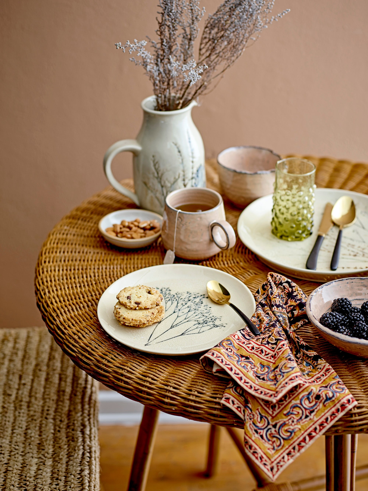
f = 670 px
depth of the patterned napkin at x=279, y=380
0.746m.

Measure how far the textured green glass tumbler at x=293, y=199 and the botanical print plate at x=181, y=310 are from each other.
0.246m.

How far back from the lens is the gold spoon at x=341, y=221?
1.026m.

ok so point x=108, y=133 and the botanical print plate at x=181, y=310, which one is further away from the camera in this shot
Point x=108, y=133.

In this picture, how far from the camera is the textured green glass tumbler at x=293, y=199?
0.984m.

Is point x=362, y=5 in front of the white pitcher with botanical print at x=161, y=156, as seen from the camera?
No.

